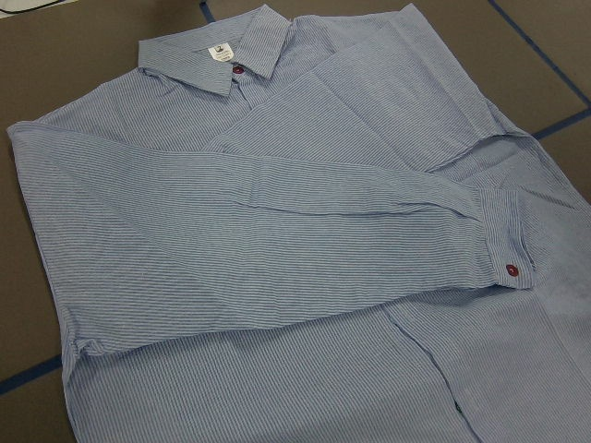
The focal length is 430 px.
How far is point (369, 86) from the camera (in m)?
0.516
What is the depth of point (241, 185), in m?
0.431
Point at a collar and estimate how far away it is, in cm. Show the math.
Location: (177, 55)
Edge pixels: (164, 74), (284, 38)
Apparent size = √((284 − 164)² + (74 − 38)²) = 125 px
Physical size ≈ 15.2 cm
Depth = focal length × physical size ÷ apparent size = 430 × 15.2 ÷ 125 = 52.3 cm
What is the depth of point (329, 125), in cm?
48.2
